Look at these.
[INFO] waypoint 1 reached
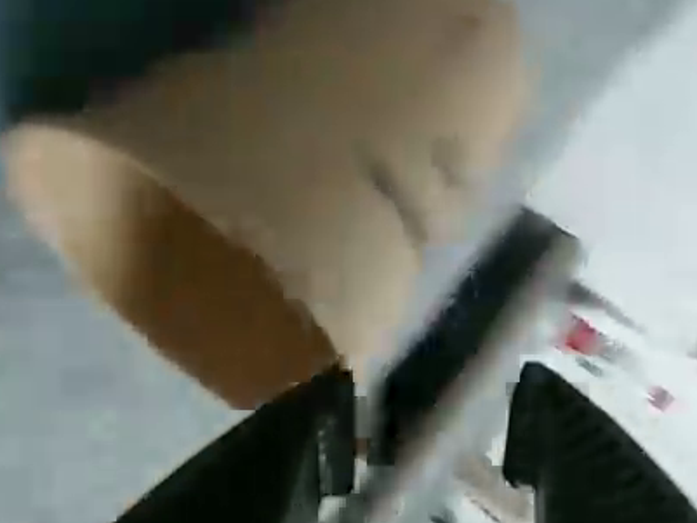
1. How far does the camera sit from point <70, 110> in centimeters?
Its depth is about 14.2 centimeters.
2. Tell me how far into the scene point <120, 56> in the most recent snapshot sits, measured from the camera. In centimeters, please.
Close to 14.3 centimeters.
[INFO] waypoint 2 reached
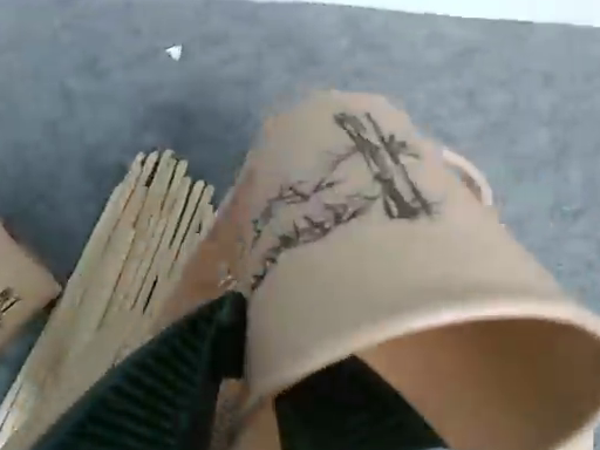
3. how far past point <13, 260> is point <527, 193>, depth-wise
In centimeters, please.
It's 6.1 centimeters farther away.
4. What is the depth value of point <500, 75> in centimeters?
Point <500, 75> sits about 35.3 centimeters away.
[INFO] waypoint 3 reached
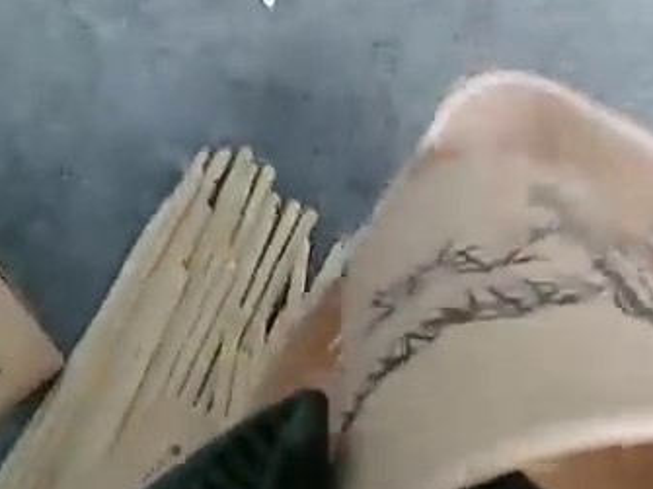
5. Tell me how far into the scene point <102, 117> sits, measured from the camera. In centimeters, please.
36.7 centimeters, roughly.
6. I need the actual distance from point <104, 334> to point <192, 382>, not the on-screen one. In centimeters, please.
About 3.9 centimeters.
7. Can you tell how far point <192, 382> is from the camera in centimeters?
Somewhere near 32.5 centimeters.
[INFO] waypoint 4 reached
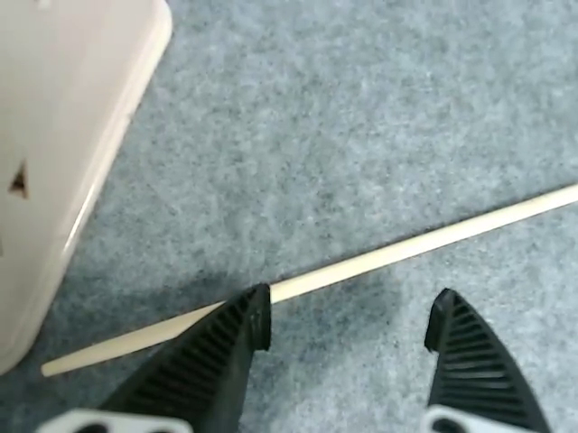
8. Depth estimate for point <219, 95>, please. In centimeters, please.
Depth: 14.0 centimeters.
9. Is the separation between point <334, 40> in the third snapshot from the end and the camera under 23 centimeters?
No.
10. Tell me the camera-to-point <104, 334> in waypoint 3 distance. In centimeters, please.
It's 33.4 centimeters away.
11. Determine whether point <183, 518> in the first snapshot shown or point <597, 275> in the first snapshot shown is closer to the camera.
Point <183, 518> in the first snapshot shown is closer to the camera.
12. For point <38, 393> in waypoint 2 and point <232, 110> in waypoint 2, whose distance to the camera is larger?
Point <232, 110> in waypoint 2, by depth.
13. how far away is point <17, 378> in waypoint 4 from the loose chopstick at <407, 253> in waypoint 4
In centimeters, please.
Around 12.6 centimeters, point to point.
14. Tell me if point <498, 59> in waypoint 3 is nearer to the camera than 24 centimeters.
No.
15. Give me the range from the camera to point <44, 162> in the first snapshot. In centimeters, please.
Its depth is about 13.8 centimeters.
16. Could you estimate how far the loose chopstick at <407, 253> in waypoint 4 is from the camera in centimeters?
Close to 13.6 centimeters.
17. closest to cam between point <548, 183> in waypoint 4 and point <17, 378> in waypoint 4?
The nearer one is point <17, 378> in waypoint 4.
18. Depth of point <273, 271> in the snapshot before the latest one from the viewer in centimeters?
Approximately 33.6 centimeters.
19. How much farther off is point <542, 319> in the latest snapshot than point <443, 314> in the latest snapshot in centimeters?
The gap is 3.2 centimeters.
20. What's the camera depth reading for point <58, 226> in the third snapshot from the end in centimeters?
Close to 32.3 centimeters.
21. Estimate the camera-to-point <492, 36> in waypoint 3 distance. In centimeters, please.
About 36.7 centimeters.
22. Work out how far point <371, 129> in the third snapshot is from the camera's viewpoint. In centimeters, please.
That's 35.7 centimeters.
